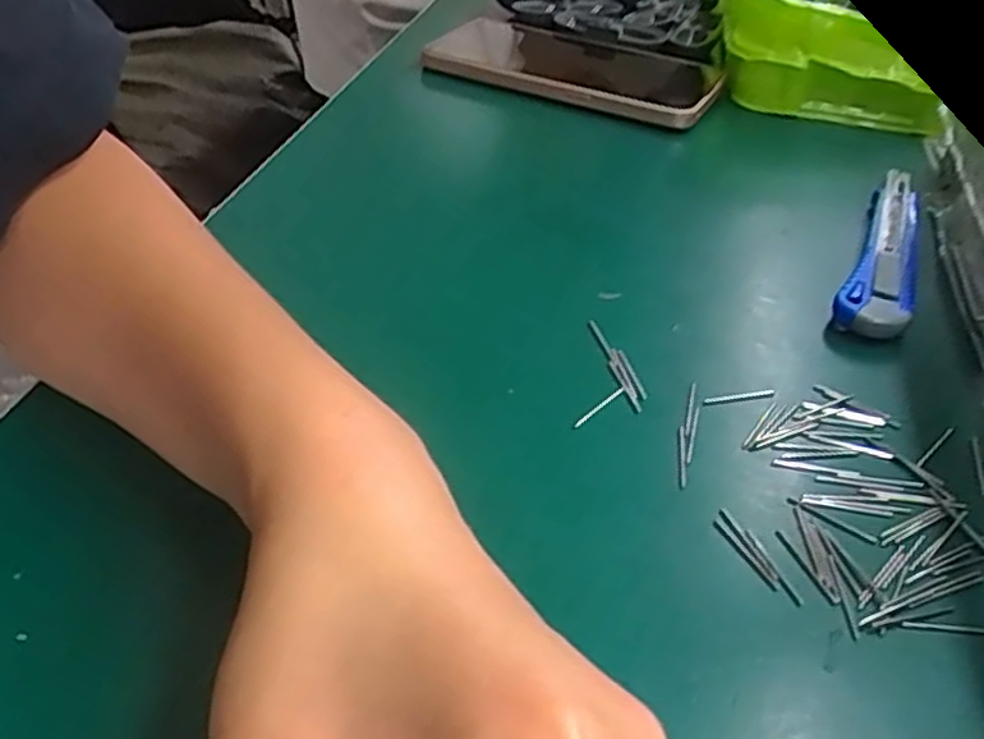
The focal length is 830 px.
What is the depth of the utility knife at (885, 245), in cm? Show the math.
Edges: (908, 173), (865, 338)
Real size parallel to the image plane ≈ 6.8 cm
Size in pixels = sqrt((908 - 865)^2 + (338 - 173)^2) = 171 px
Distance from the camera = focal length * real size / size in pixels = 830 * 6.8 / 171 = 33.0 cm
